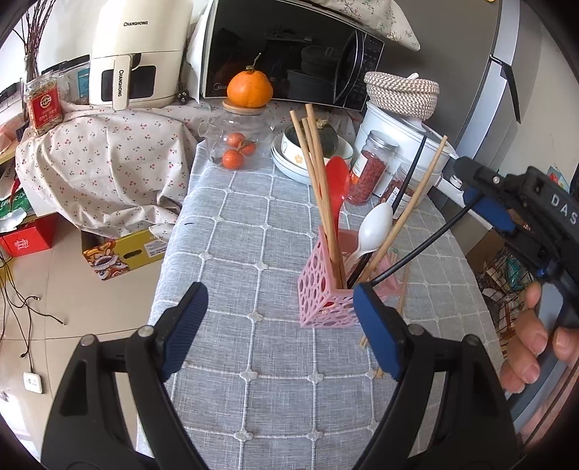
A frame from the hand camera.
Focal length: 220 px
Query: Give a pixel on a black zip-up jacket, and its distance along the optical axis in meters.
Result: not in view
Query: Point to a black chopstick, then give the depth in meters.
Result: (412, 170), 0.206 m
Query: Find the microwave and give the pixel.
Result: (289, 54)
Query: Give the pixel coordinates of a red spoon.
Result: (338, 184)
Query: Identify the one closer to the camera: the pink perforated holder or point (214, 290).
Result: pink perforated holder
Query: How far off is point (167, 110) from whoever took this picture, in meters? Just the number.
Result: 0.390
